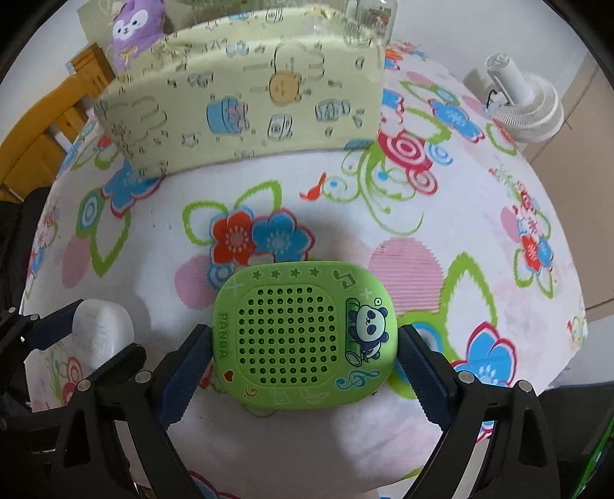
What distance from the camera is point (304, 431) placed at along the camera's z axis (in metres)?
0.113

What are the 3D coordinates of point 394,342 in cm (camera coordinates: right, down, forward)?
(4.3, 3.9, 10.4)

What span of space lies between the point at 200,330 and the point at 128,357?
4.8cm

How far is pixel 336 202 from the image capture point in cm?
16.2

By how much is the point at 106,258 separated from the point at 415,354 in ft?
0.747

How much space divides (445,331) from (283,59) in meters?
0.194

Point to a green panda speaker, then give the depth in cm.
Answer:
[302,338], 10.7 cm

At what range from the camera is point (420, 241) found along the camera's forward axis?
153 millimetres

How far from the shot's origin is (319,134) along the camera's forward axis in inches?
6.11

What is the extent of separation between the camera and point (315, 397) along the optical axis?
3.81 inches

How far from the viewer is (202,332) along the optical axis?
10.0 centimetres

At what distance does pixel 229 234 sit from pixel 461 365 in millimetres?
183

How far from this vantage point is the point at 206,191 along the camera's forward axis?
0.166 meters

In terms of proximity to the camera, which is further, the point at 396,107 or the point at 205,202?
the point at 396,107

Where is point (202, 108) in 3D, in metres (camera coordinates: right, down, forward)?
(-0.065, -0.098, 0.116)

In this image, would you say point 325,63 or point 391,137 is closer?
point 325,63

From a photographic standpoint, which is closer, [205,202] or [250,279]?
[250,279]

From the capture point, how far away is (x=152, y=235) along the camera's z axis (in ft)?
0.504
